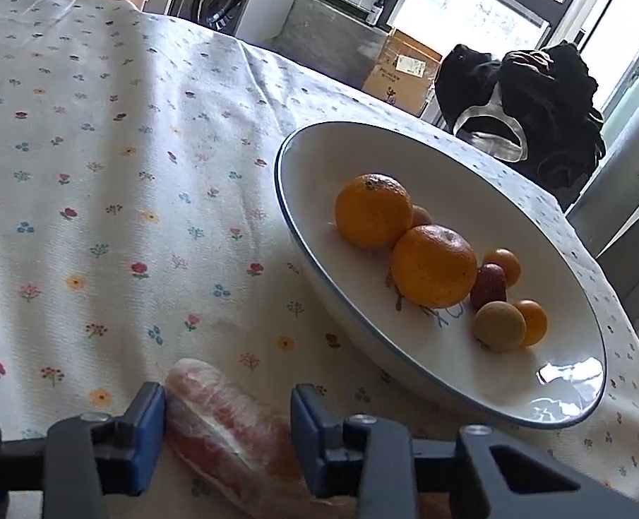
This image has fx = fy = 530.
1. Does the surface at (590, 282) appear deeper in the image than the surface at (0, 191)?
(a) Yes (b) No
(a) Yes
2. Is the surface at (358, 314) out past 0.1 m from the camera?
(a) Yes (b) No
(a) Yes
3. Which is further off, the surface at (522, 376) or the surface at (568, 213)?
(a) the surface at (568, 213) (b) the surface at (522, 376)
(a) the surface at (568, 213)
4. Depth to the surface at (353, 51), please.
(a) 2.642 m (b) 5.301 m
(a) 2.642 m
5. How far is the surface at (353, 51) to the surface at (367, 42)?
(a) 0.193 m (b) 0.048 m (c) 0.096 m
(c) 0.096 m
6. How much distance separates the camera from the surface at (367, 42)?
(a) 0.925 m (b) 4.333 m (c) 2.589 m (d) 1.548 m
(c) 2.589 m
7. Distance from the surface at (0, 191) to the surface at (568, 213)?
(a) 1.384 m (b) 2.653 m
(a) 1.384 m
8. How much is the distance from the surface at (358, 314) to the surface at (522, 376)?
(a) 0.190 m (b) 0.132 m
(b) 0.132 m
